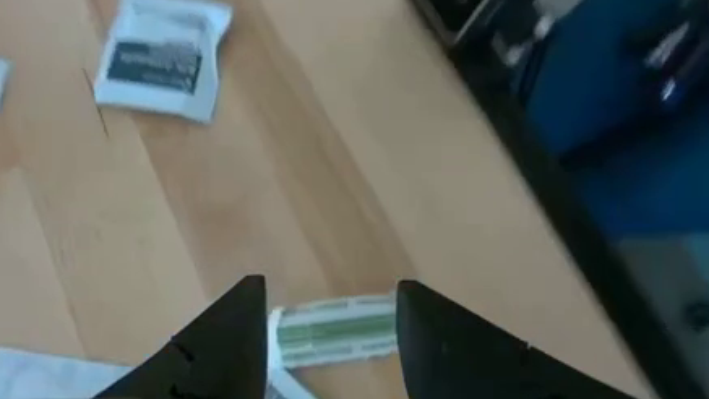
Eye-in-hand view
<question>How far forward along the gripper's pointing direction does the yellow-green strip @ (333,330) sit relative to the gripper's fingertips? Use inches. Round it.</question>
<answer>Roughly 3 in</answer>
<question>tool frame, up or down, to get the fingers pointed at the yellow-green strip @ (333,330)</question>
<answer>Down</answer>
